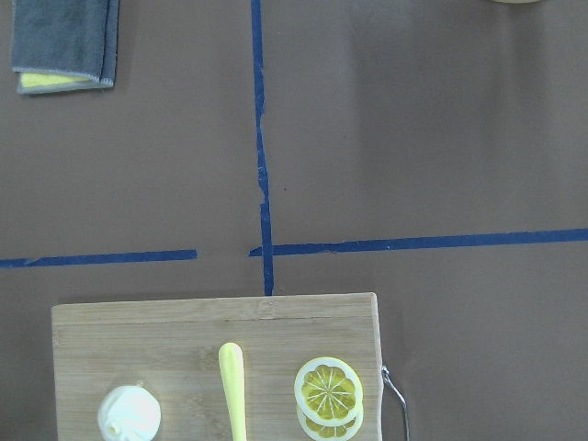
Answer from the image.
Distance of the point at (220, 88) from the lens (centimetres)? 42.2 centimetres.
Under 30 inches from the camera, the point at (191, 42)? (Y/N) Y.
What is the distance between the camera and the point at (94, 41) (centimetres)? 43.3 centimetres.
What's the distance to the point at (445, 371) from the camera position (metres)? 0.370 metres.
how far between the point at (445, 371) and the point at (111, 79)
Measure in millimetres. 431 millimetres.
